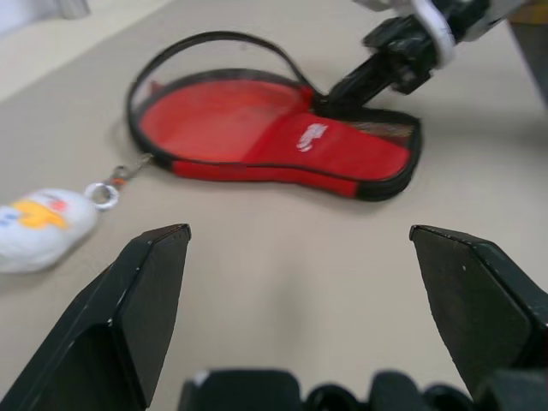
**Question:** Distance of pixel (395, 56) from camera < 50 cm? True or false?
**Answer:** true

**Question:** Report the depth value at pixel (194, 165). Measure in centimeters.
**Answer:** That's 27.8 cm.

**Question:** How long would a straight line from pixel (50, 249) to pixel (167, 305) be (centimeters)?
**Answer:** They're about 18.1 cm apart.

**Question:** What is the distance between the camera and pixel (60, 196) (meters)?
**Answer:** Maybe 0.223 m.

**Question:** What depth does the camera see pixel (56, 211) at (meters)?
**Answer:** Depth: 0.216 m.

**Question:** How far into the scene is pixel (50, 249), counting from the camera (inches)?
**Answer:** It's about 8.4 in away.

